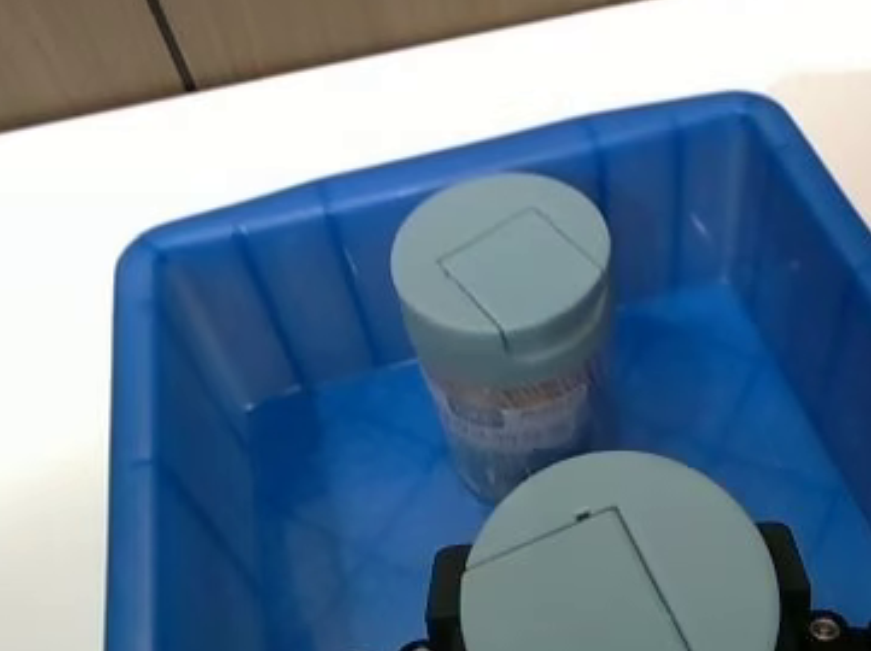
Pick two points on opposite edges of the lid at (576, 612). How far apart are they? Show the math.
True size ~ 5.1 cm
Opposite edges: (461, 623), (779, 594)
Size in pixels = sqrt((779 - 461)**2 + (623 - 594)**2) = 319 px
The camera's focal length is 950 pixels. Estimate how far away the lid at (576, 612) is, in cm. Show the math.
Depth = focal length * true size / size in pixels = 950 * 5.1 / 319 = 15.2 cm
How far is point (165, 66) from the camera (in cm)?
37.8
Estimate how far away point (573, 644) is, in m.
0.150
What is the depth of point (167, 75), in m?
0.381
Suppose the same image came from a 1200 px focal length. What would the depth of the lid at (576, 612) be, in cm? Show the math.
Depth = focal length * true size / size in pixels = 1200 * 5.1 / 319 = 19.2 cm
